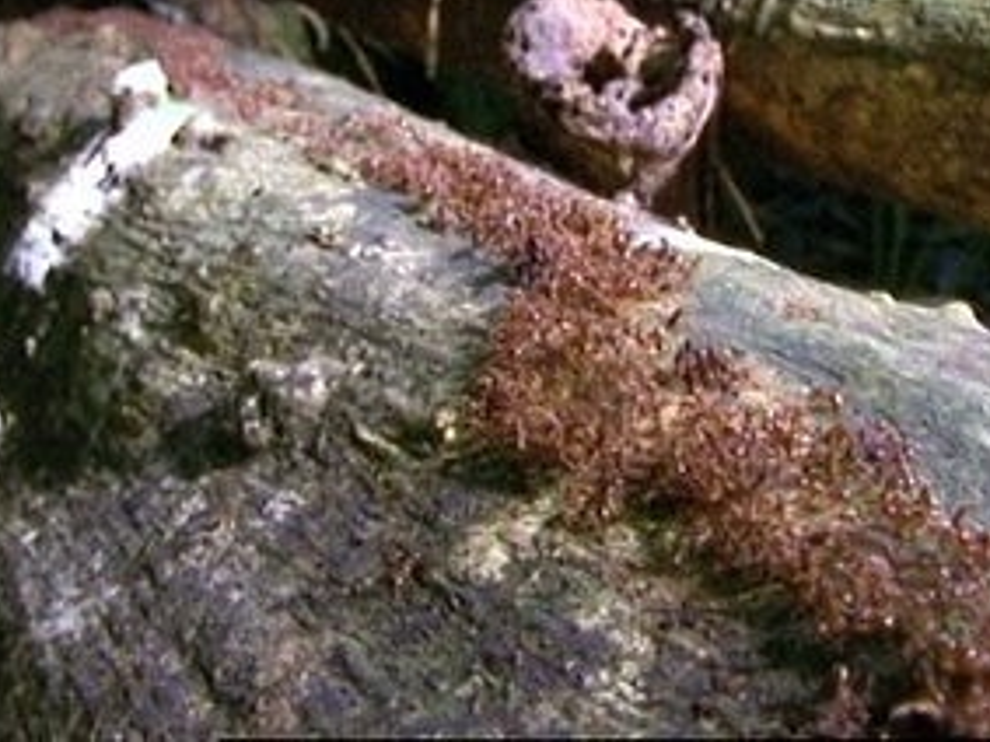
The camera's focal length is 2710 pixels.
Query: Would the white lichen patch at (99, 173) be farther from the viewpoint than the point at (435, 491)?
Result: yes
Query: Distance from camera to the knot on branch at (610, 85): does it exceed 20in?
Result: yes
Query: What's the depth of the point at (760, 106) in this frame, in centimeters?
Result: approx. 80.0cm
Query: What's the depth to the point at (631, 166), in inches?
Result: approx. 30.8in
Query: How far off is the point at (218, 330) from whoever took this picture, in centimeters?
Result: approx. 71.6cm
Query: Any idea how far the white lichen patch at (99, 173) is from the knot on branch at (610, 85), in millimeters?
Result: approx. 157mm
